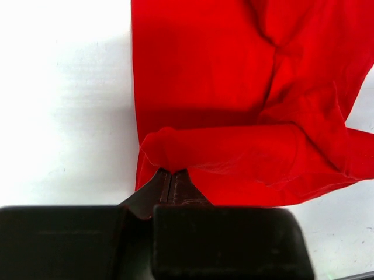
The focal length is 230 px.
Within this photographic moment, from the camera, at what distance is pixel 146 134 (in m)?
0.212

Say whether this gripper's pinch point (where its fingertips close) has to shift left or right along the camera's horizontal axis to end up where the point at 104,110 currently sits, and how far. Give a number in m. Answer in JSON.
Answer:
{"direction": "left", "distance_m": 0.062}

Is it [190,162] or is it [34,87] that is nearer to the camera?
[190,162]

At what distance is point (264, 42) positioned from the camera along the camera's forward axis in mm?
194

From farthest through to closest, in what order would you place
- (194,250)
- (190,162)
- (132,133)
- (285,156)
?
(132,133) > (285,156) > (190,162) > (194,250)

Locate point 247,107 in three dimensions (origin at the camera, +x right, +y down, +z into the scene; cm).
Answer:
(6.1, -3.3, 21.6)

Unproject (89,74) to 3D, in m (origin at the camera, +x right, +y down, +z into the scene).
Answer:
(-0.074, -0.054, 0.183)

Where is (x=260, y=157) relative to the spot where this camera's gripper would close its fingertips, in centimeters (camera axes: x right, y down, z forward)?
(6.5, -0.5, 2.5)

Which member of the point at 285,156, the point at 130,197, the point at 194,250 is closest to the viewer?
the point at 194,250

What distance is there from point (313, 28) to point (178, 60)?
117mm

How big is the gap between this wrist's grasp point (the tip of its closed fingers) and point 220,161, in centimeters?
3.7

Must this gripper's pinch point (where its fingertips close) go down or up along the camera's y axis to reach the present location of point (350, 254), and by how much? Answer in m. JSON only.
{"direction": "down", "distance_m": 0.190}

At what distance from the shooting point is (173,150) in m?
0.153

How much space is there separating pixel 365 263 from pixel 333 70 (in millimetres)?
440

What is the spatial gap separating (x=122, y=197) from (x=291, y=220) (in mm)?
232

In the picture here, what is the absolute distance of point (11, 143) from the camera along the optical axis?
19.5 centimetres

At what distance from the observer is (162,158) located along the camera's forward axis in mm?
150

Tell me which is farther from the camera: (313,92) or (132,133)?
(132,133)

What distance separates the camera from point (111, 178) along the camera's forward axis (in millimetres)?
232

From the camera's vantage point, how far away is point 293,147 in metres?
0.180

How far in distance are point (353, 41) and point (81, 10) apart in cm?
22.9

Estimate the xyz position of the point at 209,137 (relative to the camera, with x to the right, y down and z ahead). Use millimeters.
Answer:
(19, -3, 162)

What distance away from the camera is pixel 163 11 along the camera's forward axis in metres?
0.171

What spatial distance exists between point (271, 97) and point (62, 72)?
182 mm

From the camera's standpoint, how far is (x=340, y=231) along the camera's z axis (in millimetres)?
373

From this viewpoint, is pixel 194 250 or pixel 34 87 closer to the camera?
pixel 194 250
